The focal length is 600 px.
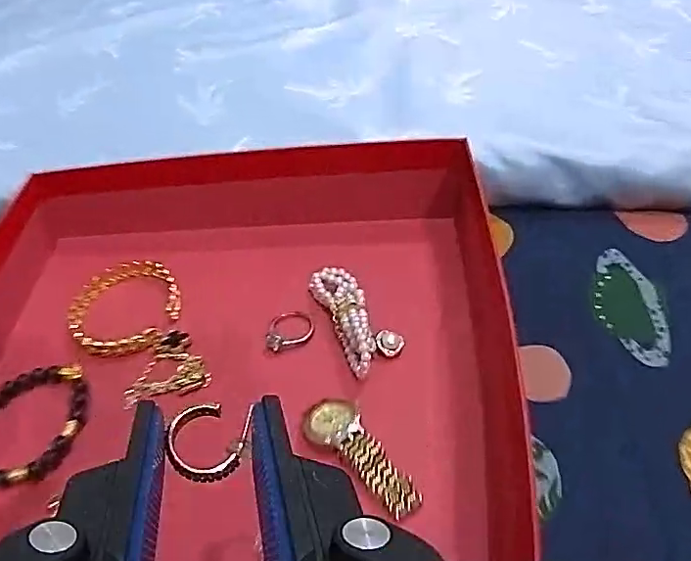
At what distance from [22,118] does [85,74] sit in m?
0.067

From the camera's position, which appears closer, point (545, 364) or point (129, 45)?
point (545, 364)

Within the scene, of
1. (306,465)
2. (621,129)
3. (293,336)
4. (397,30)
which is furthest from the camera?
(397,30)

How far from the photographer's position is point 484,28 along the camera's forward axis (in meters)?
0.420

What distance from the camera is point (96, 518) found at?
0.080 m

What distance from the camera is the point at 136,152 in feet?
1.096

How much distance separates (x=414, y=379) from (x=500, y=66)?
23.0cm

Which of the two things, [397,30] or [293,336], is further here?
[397,30]

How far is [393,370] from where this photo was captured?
25.4 cm

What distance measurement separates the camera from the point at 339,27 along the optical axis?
42.8 cm

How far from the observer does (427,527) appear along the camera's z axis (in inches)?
7.98

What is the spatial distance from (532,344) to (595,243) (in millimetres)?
79

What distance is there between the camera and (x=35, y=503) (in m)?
0.211

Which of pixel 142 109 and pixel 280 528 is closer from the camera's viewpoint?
pixel 280 528

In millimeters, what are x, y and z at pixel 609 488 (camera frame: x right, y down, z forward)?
(104, 77, 207)

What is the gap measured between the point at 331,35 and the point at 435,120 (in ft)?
0.453

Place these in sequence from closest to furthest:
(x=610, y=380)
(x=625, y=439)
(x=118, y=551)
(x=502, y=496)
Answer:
(x=118, y=551)
(x=502, y=496)
(x=625, y=439)
(x=610, y=380)

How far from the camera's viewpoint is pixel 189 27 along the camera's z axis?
0.456m

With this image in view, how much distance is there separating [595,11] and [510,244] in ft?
0.922

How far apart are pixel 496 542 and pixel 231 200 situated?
0.212 m

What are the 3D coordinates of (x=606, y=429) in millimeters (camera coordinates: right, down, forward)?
(108, 58, 225)

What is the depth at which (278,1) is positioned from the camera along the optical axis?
48.0 centimetres

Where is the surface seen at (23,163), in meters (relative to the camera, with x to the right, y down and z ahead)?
(-0.197, -0.073, 0.333)
